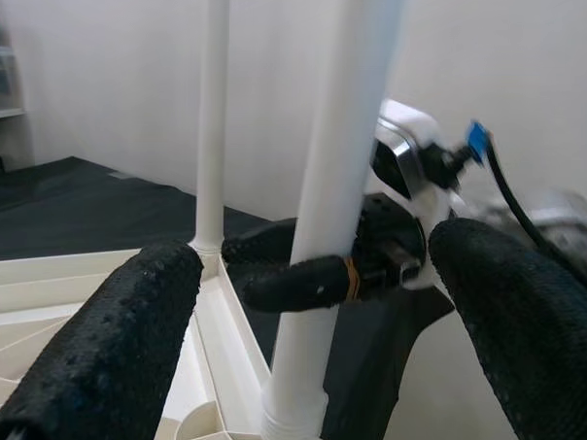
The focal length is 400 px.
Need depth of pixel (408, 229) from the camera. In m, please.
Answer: The camera is 0.225 m from pixel (408, 229).
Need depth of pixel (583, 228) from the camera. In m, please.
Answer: The camera is 0.238 m from pixel (583, 228).
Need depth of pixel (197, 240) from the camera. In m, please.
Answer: The camera is 0.528 m from pixel (197, 240).
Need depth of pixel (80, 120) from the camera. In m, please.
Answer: The camera is 0.863 m from pixel (80, 120).
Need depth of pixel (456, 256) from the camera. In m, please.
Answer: The camera is 0.090 m from pixel (456, 256).
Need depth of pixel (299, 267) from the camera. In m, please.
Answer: The camera is 0.196 m from pixel (299, 267).
